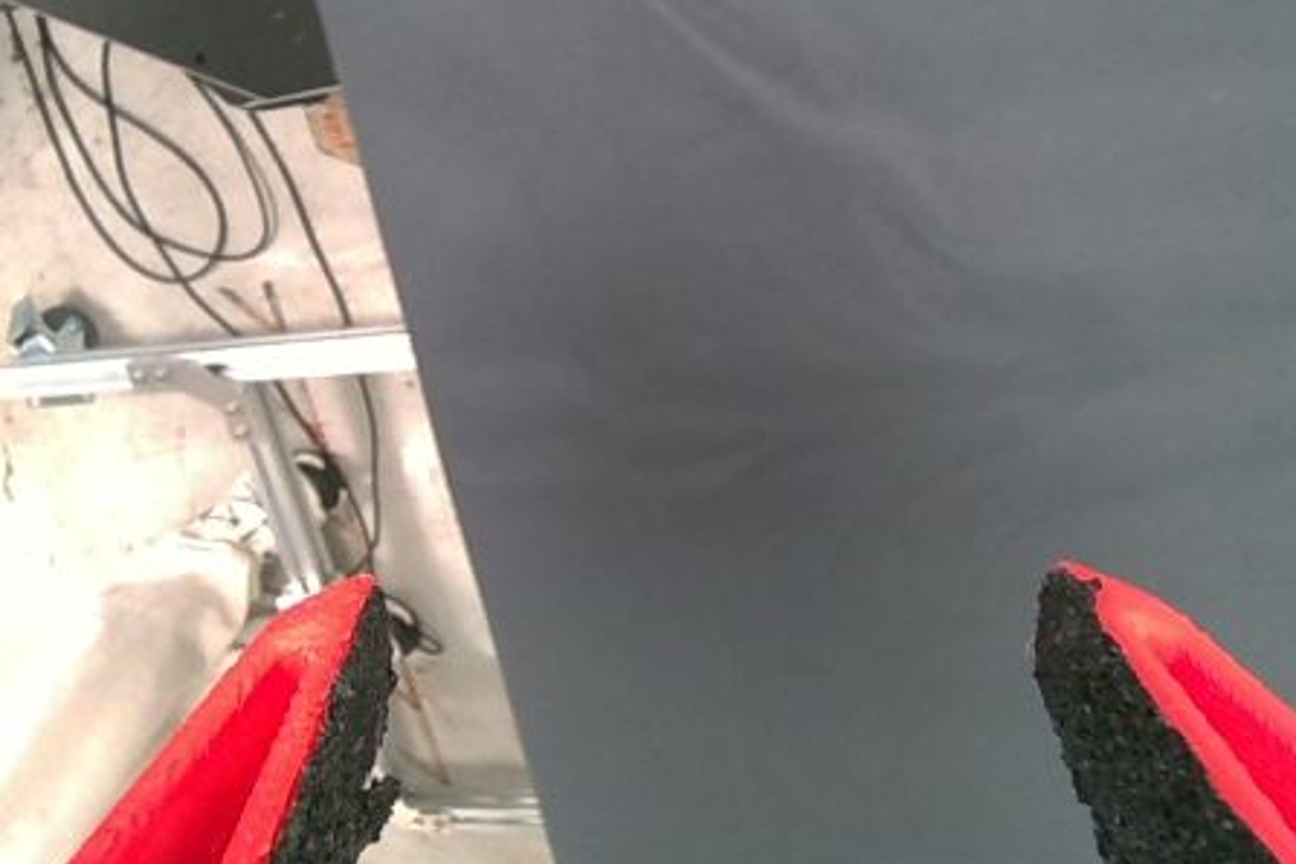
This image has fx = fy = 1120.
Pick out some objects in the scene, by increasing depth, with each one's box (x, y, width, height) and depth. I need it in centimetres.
1. black cable: [35, 17, 243, 267]; 132.3 cm
2. black caster wheel: [41, 304, 58, 47]; 142.1 cm

